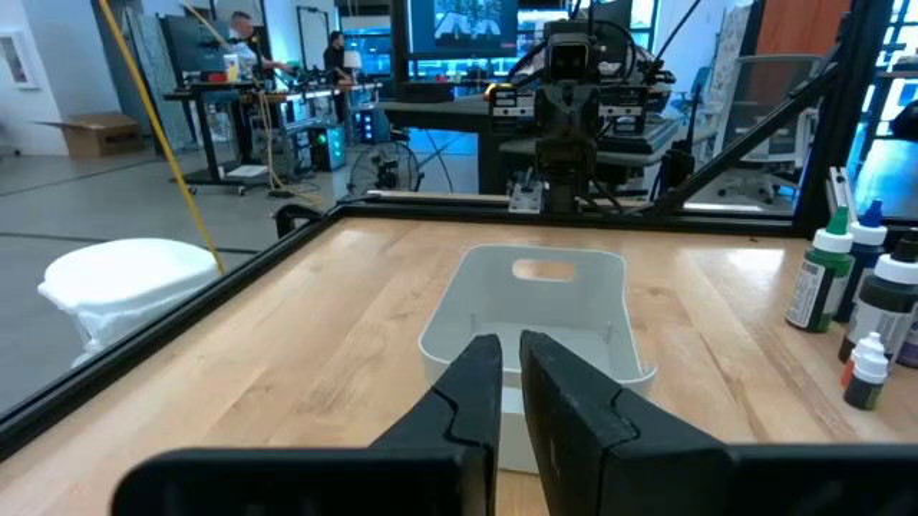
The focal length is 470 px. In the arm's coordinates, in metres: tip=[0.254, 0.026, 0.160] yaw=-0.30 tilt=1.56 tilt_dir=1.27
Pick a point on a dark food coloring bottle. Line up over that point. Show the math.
Dark food coloring bottle: at (887, 300)
Where the gripper would land: below the image
Offset right in the image ≈ 0.316 m
Offset up in the image ≈ 0.226 m
Image right, in the arm's axes = (cos(yaw), sin(yaw)) = (cos(-0.30), sin(-0.30)) = (0.955, -0.296)
Image up, in the arm's axes = (-sin(yaw), cos(yaw)) = (0.296, 0.955)
Move = offset right · image right + offset up · image up = 0.316 · (0.955, -0.296) + 0.226 · (0.296, 0.955) = (0.369, 0.122) m
New position = tip + move = (0.254, 0.026) + (0.369, 0.122) = (0.623, 0.148) m
Distance to move = √(0.369² + 0.122²) = 0.389 m
Lined up already (within 0.02 m)? 0.389 ≥ 0.02, so no
